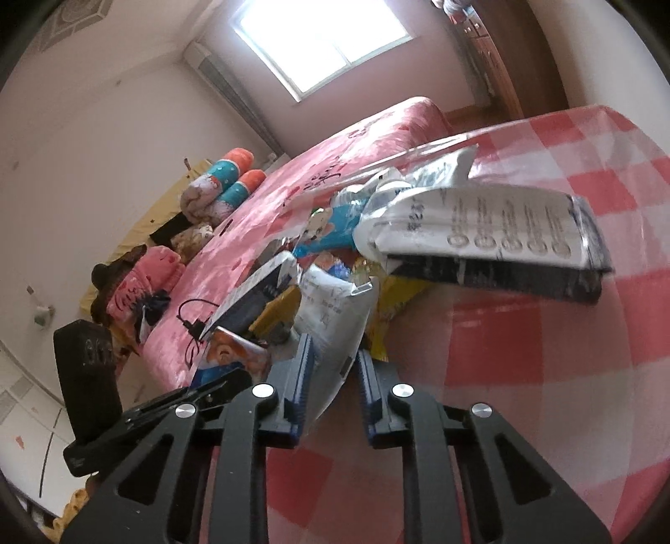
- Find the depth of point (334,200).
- 289 mm
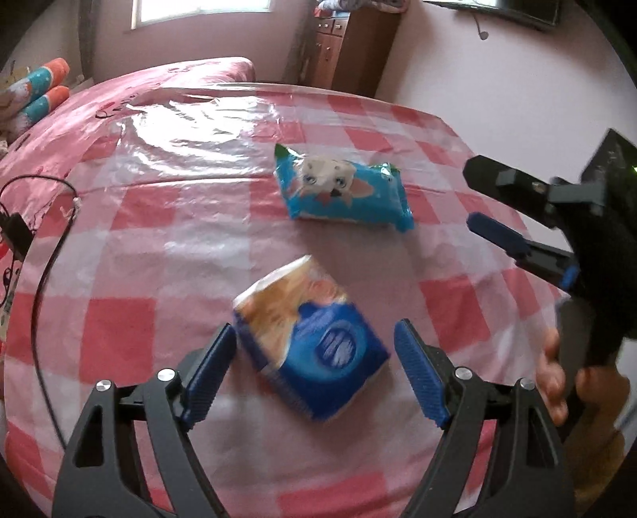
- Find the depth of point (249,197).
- 176 mm
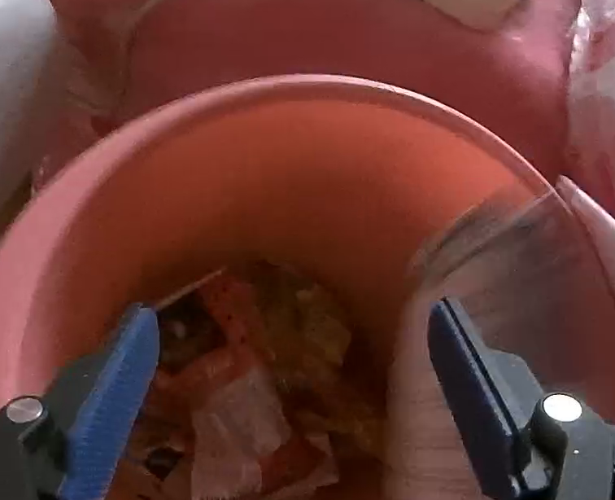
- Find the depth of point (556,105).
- 234 mm
